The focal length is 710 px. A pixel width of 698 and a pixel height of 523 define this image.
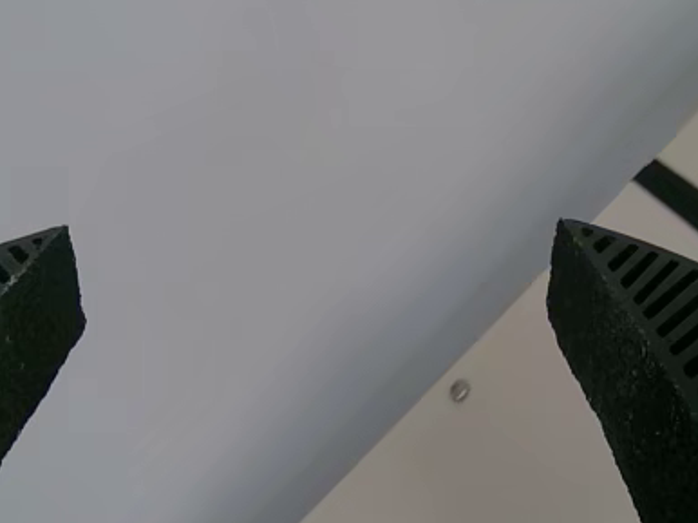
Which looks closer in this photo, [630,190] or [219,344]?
[630,190]

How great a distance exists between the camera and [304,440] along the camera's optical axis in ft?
1.71

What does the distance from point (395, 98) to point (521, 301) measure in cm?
14.0

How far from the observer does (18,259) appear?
10.6 cm

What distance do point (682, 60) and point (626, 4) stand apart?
0.06 metres

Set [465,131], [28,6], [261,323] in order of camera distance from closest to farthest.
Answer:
[28,6] → [465,131] → [261,323]

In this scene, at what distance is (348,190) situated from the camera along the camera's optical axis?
408 mm

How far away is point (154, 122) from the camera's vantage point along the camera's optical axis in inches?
13.87

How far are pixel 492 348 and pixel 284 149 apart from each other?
168 millimetres

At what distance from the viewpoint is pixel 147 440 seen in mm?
478

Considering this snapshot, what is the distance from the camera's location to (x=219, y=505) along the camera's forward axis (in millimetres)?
539

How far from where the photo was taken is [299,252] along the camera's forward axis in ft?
1.39

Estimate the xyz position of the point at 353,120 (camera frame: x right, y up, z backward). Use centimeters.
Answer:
(0.2, 7.6, -38.3)

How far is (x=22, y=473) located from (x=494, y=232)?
347mm

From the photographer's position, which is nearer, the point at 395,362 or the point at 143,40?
the point at 143,40

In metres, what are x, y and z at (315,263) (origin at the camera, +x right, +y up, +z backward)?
(-0.020, -0.001, -0.432)

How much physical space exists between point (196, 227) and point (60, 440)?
0.592 feet

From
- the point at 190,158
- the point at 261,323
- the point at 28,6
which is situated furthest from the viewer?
the point at 261,323

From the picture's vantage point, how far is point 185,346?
1.443 ft

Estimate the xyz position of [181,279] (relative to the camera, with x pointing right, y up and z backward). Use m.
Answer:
(-0.096, -0.010, -0.410)

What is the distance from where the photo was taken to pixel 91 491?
0.49 meters

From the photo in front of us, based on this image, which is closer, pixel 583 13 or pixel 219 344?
pixel 583 13

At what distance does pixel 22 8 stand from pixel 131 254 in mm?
135
